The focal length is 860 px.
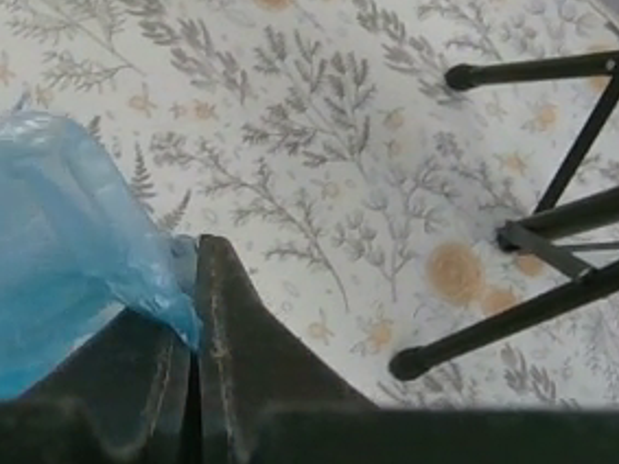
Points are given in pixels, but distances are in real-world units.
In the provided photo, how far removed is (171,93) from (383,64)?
0.149 meters

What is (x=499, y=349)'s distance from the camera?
57.5 centimetres

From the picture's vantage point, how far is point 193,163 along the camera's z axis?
0.528 metres

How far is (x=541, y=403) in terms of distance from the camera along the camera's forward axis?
0.577 meters

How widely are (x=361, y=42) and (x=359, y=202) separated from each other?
0.366 feet

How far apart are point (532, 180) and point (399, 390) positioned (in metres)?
0.175

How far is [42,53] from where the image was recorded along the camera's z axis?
50.8cm

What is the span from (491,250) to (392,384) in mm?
113

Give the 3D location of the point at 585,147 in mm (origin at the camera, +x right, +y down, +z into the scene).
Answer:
(155, -49, 506)

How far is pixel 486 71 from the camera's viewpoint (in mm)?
559

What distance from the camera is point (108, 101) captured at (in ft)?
1.695

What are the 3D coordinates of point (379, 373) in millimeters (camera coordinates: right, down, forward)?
(41, 85, 544)

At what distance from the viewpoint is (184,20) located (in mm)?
543

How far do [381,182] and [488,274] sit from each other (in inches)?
3.62

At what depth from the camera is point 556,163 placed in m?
0.616

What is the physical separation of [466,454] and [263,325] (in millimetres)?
70

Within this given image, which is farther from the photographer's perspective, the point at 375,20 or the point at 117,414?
the point at 375,20

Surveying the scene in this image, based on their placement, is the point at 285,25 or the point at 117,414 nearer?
the point at 117,414

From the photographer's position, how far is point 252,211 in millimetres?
536

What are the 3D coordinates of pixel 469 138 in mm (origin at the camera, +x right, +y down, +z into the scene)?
(107, -64, 596)
